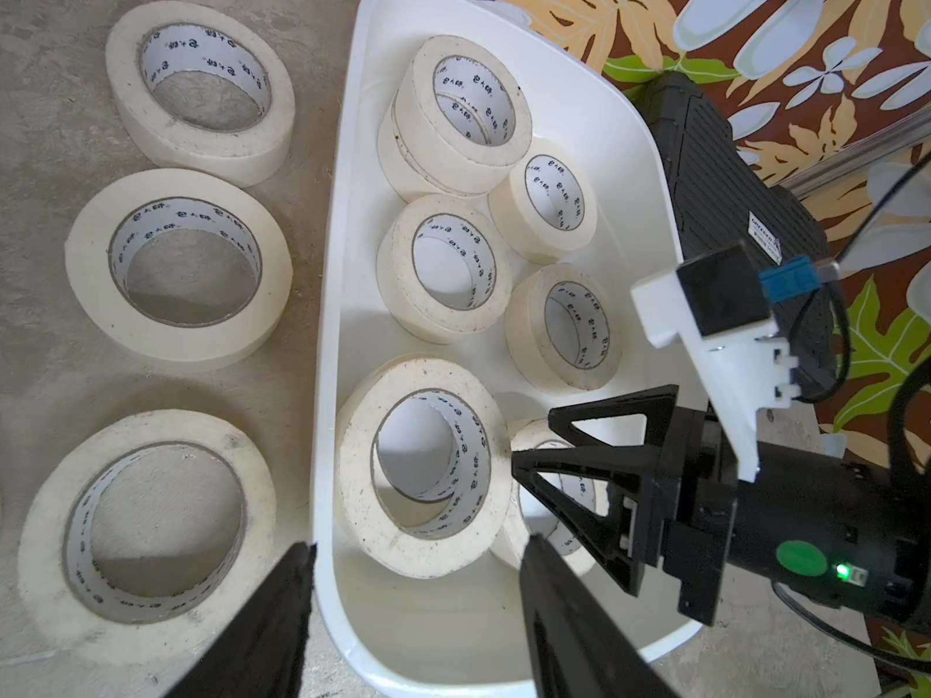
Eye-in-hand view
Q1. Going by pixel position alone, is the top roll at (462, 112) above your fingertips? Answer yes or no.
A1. yes

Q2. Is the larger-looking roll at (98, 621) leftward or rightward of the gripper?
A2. left

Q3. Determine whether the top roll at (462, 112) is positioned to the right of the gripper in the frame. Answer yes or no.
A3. yes

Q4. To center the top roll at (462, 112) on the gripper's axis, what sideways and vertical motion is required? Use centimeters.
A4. right: 3.6 and up: 10.3

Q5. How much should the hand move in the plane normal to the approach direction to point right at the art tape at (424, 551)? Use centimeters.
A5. left: 0.1 and down: 10.6

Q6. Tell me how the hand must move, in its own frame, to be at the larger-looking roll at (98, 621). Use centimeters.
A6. left: 15.4, down: 10.4 and forward: 4.6

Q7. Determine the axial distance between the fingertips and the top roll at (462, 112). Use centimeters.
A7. 36.1

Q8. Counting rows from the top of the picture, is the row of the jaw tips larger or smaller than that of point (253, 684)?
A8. smaller

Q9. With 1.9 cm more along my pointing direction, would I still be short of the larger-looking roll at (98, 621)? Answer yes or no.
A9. yes

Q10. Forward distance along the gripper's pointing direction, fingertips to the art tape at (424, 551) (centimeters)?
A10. 8.2

